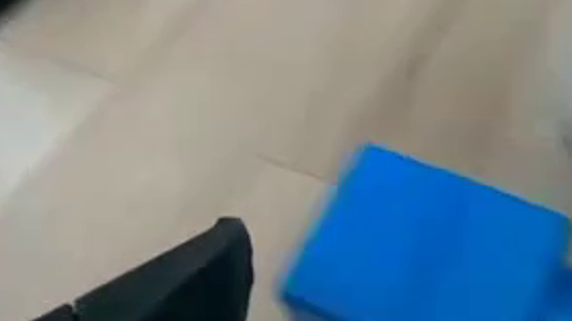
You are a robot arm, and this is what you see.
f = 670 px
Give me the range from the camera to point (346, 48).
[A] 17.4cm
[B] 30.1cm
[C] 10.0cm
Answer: A
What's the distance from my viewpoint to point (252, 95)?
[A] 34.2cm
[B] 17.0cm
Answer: B
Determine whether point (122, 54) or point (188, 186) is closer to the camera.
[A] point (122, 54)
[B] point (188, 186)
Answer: B
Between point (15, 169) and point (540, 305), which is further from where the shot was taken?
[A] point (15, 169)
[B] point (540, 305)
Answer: A
